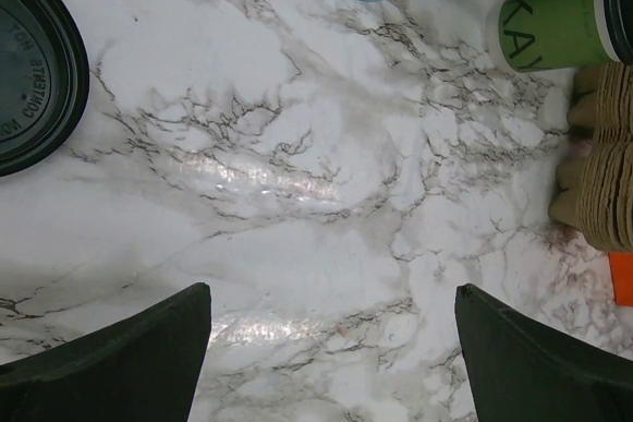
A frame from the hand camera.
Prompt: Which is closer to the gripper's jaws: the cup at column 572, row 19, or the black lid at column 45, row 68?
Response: Checking the cup at column 572, row 19 against the black lid at column 45, row 68, the one nearer my gripper is the black lid.

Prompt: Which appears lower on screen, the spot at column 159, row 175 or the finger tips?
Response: The finger tips are lower in the frame.

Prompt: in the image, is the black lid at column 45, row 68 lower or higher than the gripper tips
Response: The black lid at column 45, row 68 is higher in the image.

